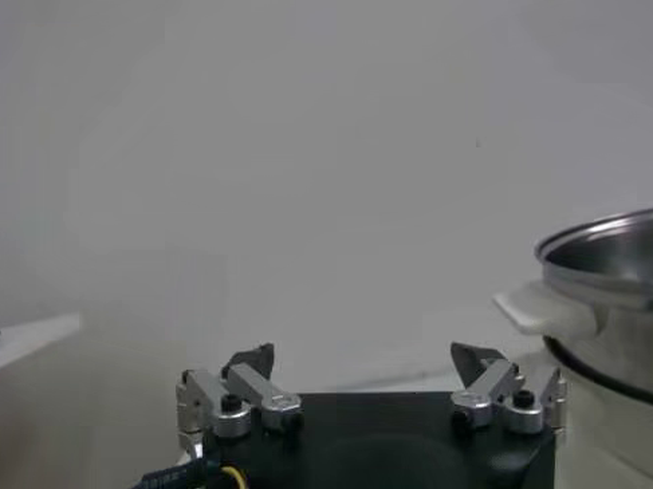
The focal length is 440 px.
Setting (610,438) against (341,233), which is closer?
(610,438)

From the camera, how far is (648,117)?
23.10 inches

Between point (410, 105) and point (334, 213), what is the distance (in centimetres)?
18.5

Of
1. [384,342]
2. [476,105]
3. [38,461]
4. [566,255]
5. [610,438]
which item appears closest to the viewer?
[610,438]

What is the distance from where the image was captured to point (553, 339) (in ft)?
1.088

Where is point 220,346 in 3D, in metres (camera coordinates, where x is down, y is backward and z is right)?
(0.156, -0.679, -0.162)

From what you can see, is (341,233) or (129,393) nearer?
(341,233)

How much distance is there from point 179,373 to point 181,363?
1.6cm

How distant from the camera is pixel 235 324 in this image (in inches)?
26.47

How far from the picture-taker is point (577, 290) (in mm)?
272

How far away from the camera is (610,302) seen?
24.7 centimetres

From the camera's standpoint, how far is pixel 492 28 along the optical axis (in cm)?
58.4

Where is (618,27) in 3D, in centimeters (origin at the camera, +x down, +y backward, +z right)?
(-29.0, -57.2, 39.1)

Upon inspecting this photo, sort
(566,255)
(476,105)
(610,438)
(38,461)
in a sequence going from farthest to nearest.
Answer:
(38,461) → (476,105) → (566,255) → (610,438)

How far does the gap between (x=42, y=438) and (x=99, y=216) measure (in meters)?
0.387

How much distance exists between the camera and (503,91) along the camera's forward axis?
59.6 cm

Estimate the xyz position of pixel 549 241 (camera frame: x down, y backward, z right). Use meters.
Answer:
(-0.002, -0.376, 0.194)

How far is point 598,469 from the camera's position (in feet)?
0.962

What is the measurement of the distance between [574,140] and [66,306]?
0.783m

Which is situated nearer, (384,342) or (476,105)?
(476,105)

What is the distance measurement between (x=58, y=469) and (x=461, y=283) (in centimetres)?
72.1

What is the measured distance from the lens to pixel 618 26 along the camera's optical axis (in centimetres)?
57.2

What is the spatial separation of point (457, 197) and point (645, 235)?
259mm
